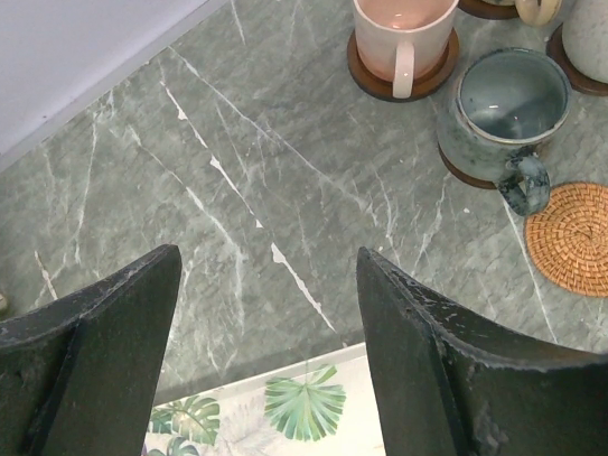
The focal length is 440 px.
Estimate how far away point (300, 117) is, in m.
0.457
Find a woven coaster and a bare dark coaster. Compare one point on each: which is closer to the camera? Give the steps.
Woven coaster: at (585, 241), depth ≈ 36.4 cm
Bare dark coaster: at (426, 84), depth ≈ 42.5 cm
Depths: 36.4 < 42.5
Answer: woven coaster
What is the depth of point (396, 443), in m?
0.095
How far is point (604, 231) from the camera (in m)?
0.364
